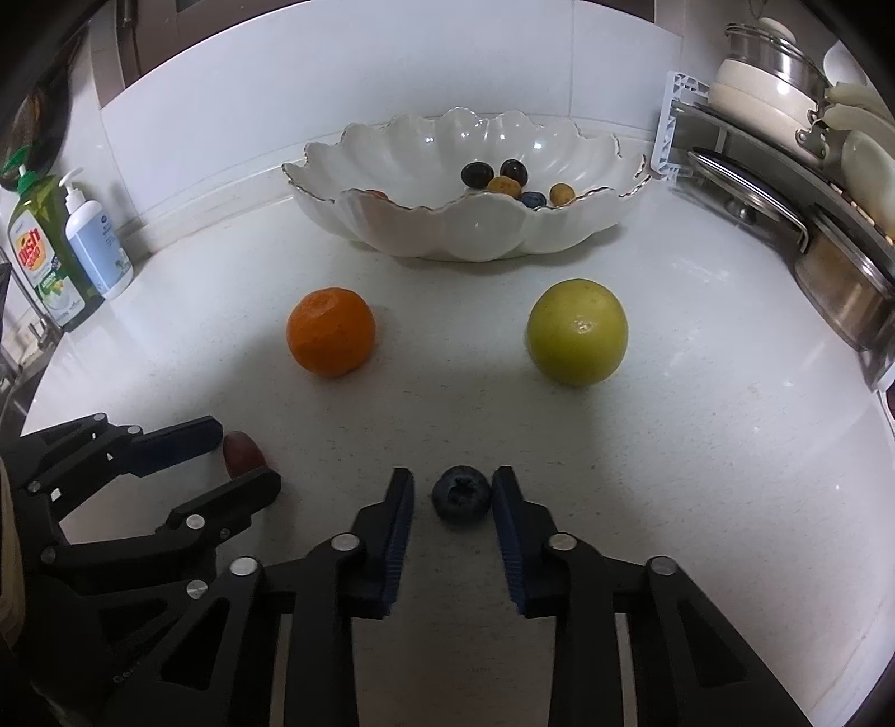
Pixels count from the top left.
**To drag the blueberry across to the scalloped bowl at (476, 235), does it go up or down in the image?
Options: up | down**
up

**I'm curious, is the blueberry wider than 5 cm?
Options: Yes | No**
No

